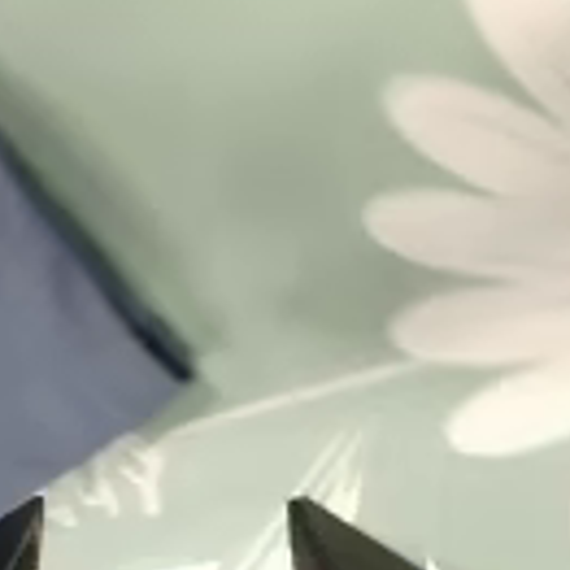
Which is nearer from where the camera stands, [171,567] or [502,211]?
[502,211]

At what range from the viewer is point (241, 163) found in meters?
0.188

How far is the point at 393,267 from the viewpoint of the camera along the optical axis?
0.605ft

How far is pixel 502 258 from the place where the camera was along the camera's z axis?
0.175 metres

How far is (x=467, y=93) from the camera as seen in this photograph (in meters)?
0.166

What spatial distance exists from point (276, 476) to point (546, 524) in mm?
56

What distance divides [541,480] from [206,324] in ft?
0.235

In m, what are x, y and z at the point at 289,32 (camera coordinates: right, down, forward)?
(0.001, -0.043, 0.174)

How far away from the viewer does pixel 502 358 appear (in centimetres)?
18.4

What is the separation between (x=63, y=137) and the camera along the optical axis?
20.3 cm

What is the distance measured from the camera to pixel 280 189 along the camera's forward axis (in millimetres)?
187

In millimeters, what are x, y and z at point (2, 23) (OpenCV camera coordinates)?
(-56, -52, 197)

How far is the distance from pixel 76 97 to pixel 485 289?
3.43 inches

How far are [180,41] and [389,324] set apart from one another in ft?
0.213

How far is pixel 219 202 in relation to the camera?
19.4 centimetres

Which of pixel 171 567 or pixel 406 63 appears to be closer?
pixel 406 63

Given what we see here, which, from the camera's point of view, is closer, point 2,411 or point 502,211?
point 502,211

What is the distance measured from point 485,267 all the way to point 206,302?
5.8 centimetres

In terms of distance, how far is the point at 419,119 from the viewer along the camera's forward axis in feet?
0.559

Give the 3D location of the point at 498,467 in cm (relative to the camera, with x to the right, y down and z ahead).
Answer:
(4.0, 3.5, 19.4)
